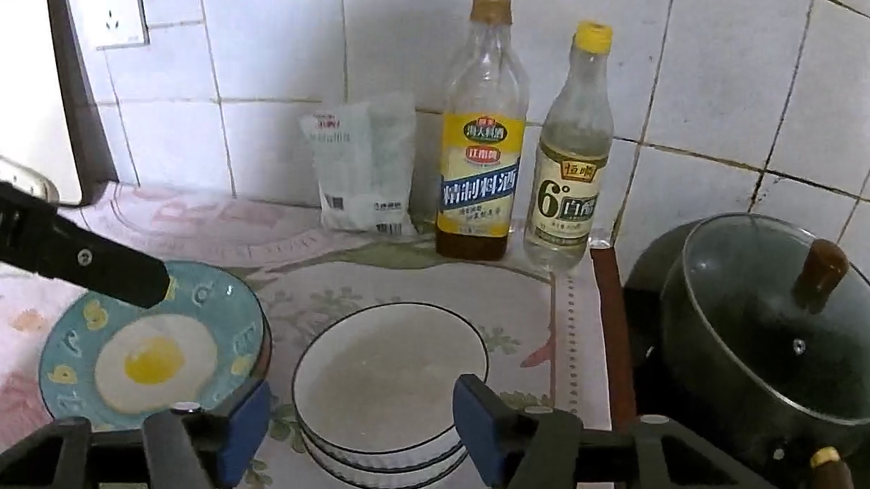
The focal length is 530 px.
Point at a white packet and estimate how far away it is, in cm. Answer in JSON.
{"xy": [367, 166], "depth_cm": 53.4}
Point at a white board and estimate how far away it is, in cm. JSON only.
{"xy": [4, 62], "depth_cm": 55.4}
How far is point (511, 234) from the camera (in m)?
0.569
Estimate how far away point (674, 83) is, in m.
0.422
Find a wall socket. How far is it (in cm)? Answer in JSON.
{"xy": [120, 9], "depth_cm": 50.9}
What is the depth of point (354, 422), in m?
0.303
